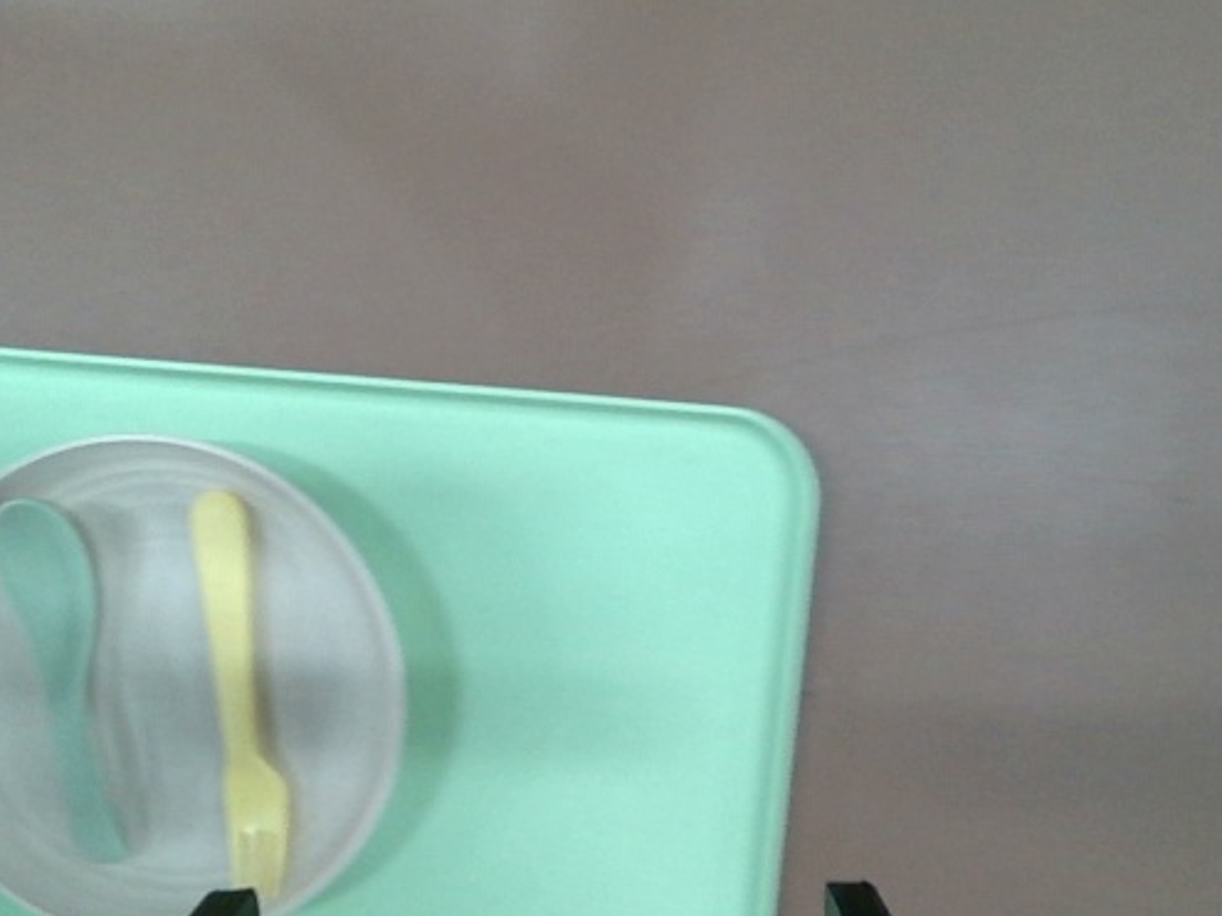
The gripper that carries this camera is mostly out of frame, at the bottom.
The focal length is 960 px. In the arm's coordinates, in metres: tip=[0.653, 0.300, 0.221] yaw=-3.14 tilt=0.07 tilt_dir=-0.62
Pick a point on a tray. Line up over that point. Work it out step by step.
Tray: pixel (588, 564)
Going straight down, the gripper lands at: (605, 663)
Error right in the picture ≈ -0.006 m
Error up in the picture ≈ 0.039 m
Picture right, in the arm's axes = (cos(yaw), sin(yaw)) = (cos(-3.14), sin(-3.14)) = (-1.000, -0.002)
Picture up, in the arm's axes = (-sin(yaw), cos(yaw)) = (0.002, -1.000)
Move = error right × picture right + error up × picture up = -0.006 × (-1.000, -0.002) + 0.039 × (0.002, -1.000) = (0.006, -0.039) m
Goal = tip + move = (0.653, 0.300) + (0.006, -0.039) = (0.659, 0.261) m
Length of the move = √(0.006² + (-0.039)²) = 0.039 m
Already lined up (within 0.02 m)? 0.039 ≥ 0.02, so no
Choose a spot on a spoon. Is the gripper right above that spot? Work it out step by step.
Spoon: pixel (40, 551)
Going straight down, the gripper lands at: (605, 663)
Error right in the picture ≈ -0.216 m
Error up in the picture ≈ 0.046 m
Picture right, in the arm's axes = (cos(yaw), sin(yaw)) = (cos(-3.14), sin(-3.14)) = (-1.000, -0.002)
Picture up, in the arm's axes = (-sin(yaw), cos(yaw)) = (0.002, -1.000)
Move = error right × picture right + error up × picture up = -0.216 × (-1.000, -0.002) + 0.046 × (0.002, -1.000) = (0.216, -0.046) m
Goal = tip + move = (0.653, 0.300) + (0.216, -0.046) = (0.869, 0.254) m
Length of the move = √(0.216² + (-0.046)²) = 0.221 m
Lined up (within 0.02 m)? 0.221 ≥ 0.02, so no
